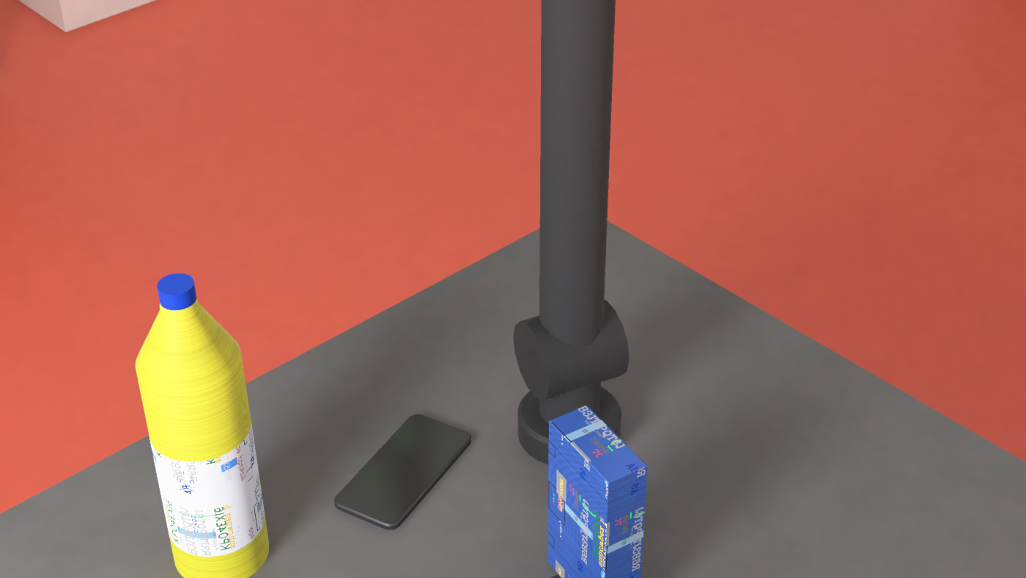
As for the phone at (402,472) and the spot at pixel (618,491), the farther away is the phone at (402,472).
The distance between the lens and the box at (593,499) is 129 centimeters.
The bottle at (201,438) lies at a distance from the phone at (402,472) of about 27 centimeters.
The estimated depth of the spot at pixel (143,452) from the camera is 155 centimeters.
